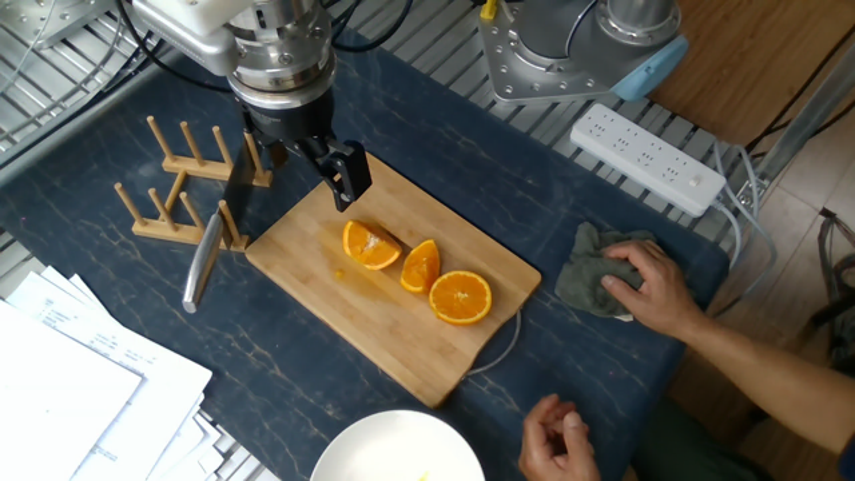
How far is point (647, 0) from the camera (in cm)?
77.2
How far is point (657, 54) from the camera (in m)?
0.845
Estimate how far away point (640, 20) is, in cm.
80.1
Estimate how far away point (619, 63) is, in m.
0.867
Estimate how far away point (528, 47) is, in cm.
99.8
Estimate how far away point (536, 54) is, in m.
0.995
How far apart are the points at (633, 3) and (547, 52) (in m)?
0.212
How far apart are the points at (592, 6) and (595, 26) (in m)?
0.041
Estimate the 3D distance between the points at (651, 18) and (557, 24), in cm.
16.1
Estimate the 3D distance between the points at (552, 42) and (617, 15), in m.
0.149
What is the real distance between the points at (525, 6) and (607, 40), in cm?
17.0
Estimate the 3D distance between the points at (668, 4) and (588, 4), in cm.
14.0
